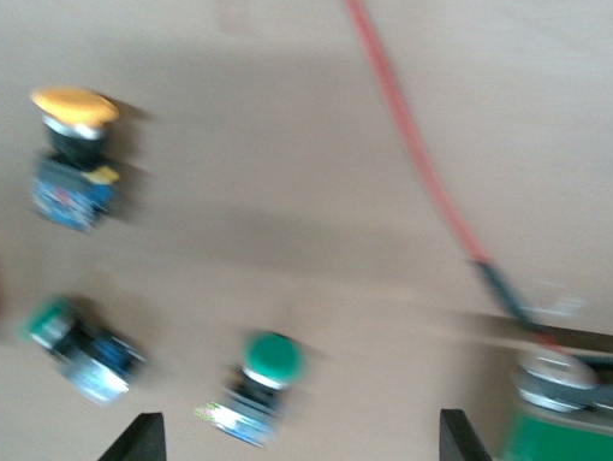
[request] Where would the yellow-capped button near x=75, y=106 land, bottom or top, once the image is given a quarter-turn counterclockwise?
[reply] Bottom
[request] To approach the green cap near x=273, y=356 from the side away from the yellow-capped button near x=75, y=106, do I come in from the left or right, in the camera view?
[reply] Right
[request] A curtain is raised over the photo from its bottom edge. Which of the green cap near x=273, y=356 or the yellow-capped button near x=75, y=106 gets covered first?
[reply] The green cap
